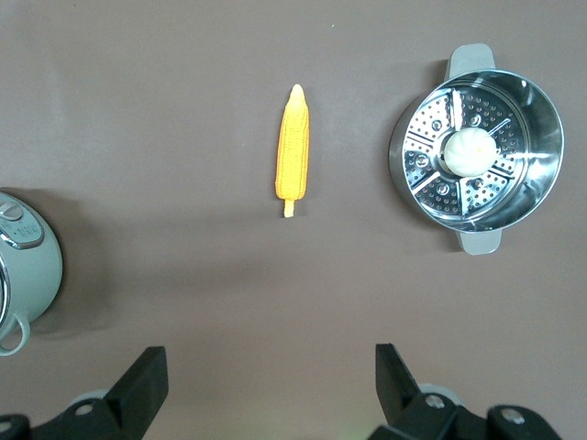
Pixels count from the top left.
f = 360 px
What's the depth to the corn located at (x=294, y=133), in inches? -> 21.5 in.
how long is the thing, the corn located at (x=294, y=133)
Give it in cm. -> 21.0 cm.
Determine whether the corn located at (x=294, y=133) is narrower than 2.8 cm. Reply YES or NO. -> NO.
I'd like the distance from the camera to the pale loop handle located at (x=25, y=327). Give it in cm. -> 52.1 cm.
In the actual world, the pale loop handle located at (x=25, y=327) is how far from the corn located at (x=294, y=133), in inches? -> 19.5 in.
